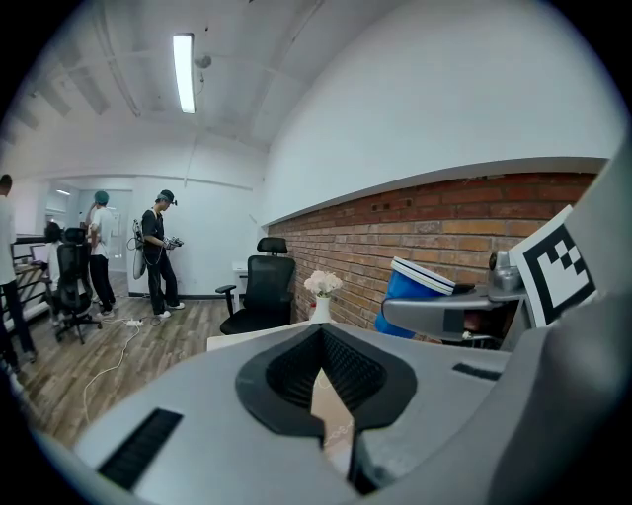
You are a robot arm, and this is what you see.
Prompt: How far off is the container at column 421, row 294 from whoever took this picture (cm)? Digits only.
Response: 12.4

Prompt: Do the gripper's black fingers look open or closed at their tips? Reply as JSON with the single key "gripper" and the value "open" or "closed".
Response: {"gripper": "closed"}

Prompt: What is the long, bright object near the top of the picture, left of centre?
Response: A ceiling light

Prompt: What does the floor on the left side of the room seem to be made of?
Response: Wood or wood-look planks

